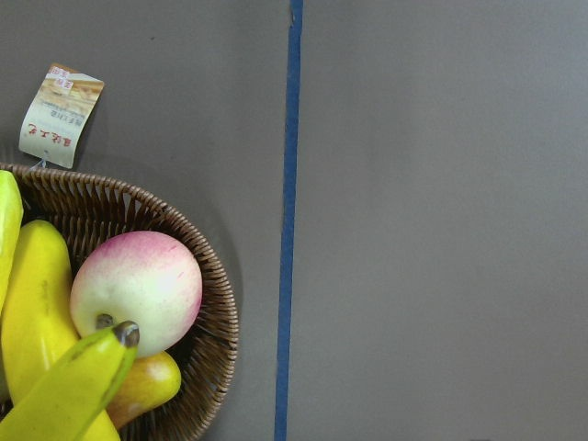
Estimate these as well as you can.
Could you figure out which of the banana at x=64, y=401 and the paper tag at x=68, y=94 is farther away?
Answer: the paper tag
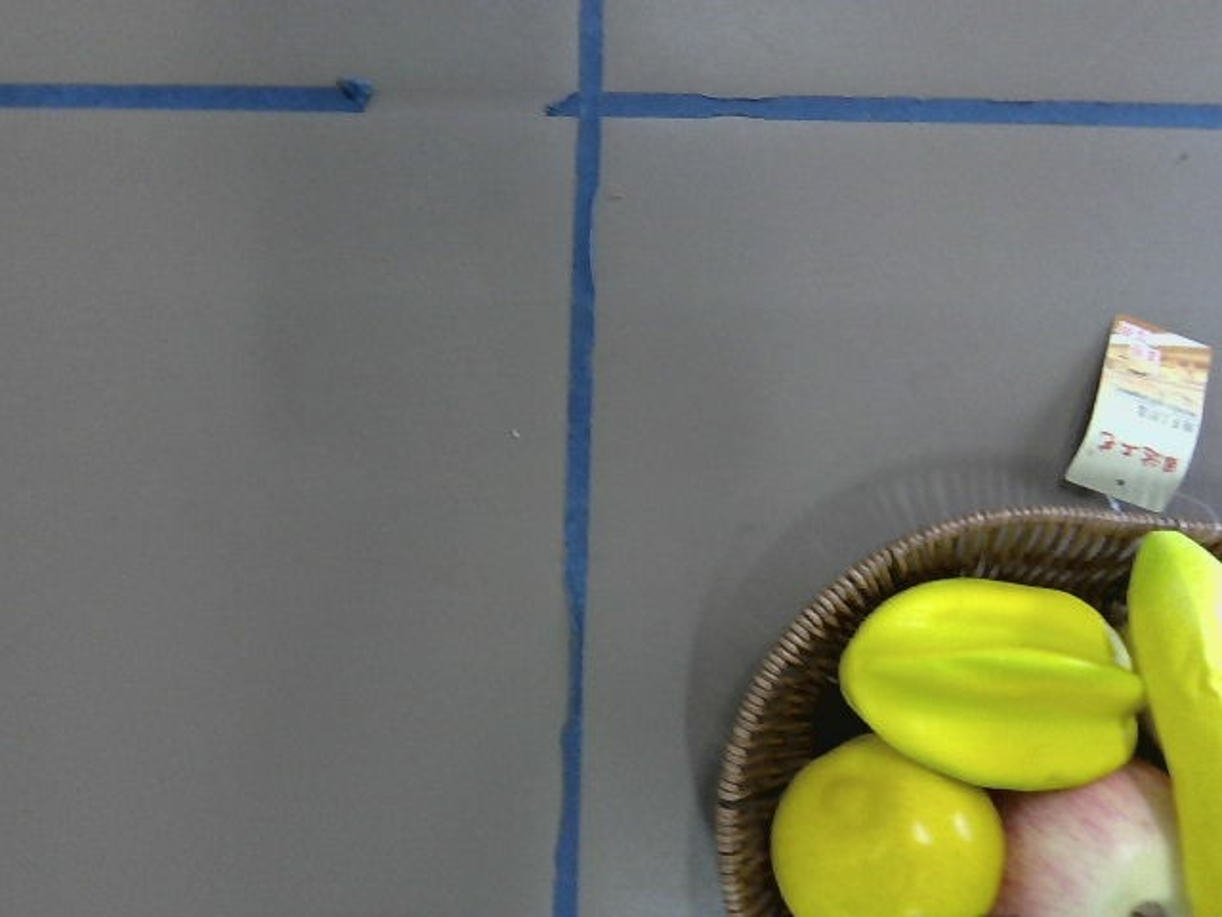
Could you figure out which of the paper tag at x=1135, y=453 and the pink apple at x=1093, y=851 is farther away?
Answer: the paper tag
